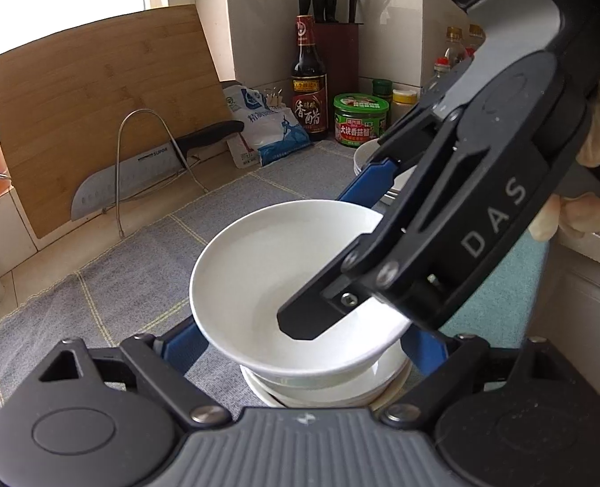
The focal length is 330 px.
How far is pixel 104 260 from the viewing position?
0.357 metres

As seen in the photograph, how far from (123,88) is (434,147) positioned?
1.438 ft

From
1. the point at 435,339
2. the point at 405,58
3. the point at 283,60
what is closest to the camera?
the point at 435,339

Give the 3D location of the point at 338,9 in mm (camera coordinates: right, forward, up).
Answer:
(81, 573, 498)

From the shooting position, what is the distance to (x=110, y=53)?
348 mm

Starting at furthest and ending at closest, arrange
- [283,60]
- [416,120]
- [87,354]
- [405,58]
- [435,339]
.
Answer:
[283,60] → [405,58] → [416,120] → [435,339] → [87,354]

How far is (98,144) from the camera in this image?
36.1 centimetres

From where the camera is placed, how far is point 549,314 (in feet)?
1.619

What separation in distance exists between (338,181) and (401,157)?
0.316m

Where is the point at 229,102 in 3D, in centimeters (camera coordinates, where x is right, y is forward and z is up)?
(-12.1, 51.8, 23.8)

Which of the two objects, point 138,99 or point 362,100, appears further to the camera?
point 362,100

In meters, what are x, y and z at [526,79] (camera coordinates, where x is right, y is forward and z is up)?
(0.060, 0.065, 0.043)

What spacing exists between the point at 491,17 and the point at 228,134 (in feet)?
1.462

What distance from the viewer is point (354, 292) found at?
3.89 inches

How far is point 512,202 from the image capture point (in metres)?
0.060

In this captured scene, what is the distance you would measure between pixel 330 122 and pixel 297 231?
50.0cm

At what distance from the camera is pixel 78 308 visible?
0.298 m

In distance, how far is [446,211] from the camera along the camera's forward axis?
64 millimetres

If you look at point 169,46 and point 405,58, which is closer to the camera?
point 169,46

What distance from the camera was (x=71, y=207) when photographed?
343 millimetres

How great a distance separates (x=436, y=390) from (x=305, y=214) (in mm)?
136

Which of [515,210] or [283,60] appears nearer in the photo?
[515,210]

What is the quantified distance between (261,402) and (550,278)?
21.53 inches
